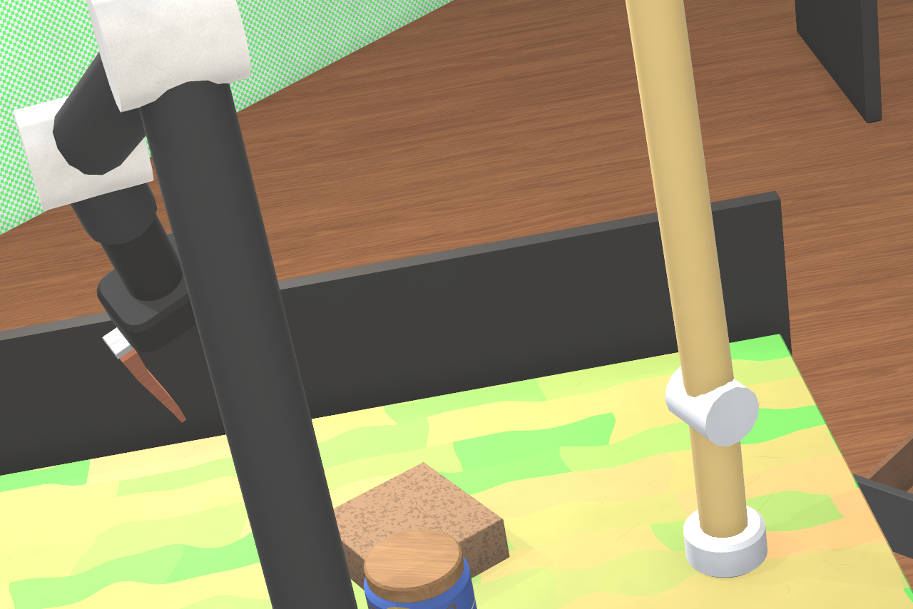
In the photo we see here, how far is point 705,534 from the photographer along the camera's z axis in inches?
61.60

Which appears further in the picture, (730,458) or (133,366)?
(730,458)

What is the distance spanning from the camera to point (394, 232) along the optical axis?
11.982 ft

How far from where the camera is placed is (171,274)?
1.20 m

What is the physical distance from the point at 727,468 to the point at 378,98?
2864mm

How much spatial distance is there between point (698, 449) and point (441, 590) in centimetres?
27.0

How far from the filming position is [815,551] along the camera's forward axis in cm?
157.7

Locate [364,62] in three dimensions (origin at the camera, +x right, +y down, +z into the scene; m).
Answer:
(-0.229, -0.605, 4.507)

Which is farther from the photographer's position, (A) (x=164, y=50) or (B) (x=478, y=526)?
(B) (x=478, y=526)

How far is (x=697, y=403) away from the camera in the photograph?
1.49 m

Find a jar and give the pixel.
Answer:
[418,572]

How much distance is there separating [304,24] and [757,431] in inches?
113.72

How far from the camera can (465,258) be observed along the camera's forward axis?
1822 millimetres

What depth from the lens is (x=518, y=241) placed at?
1831mm

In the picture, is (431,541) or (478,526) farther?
(478,526)

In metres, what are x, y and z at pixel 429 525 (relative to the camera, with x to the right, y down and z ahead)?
(-0.024, 0.199, 1.623)

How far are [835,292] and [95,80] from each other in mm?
2370

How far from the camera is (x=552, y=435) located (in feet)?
5.90
